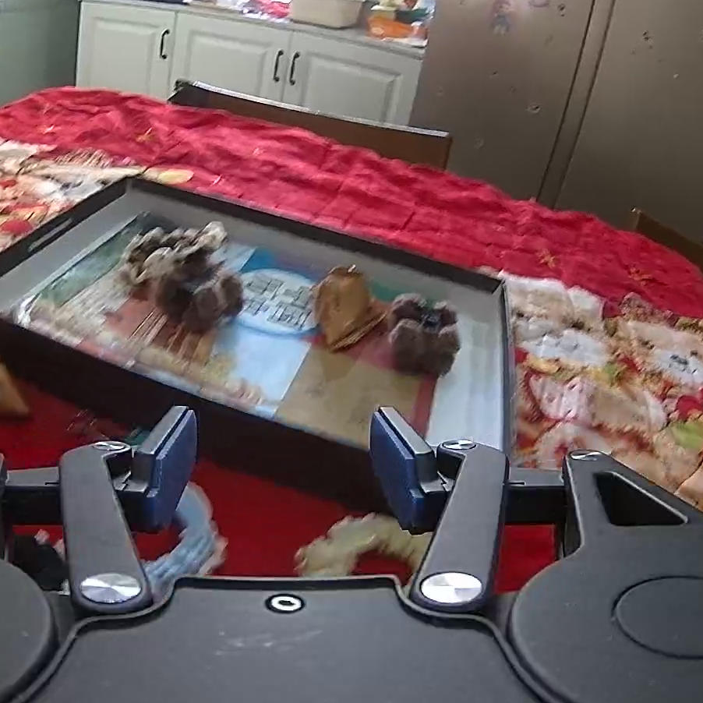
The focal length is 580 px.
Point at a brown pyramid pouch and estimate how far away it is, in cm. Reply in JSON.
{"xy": [346, 306], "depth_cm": 37.2}
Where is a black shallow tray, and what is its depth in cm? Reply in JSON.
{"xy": [510, 349], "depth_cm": 33.9}
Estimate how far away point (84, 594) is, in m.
0.05
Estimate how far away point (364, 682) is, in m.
0.04
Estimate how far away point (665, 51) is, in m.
1.17
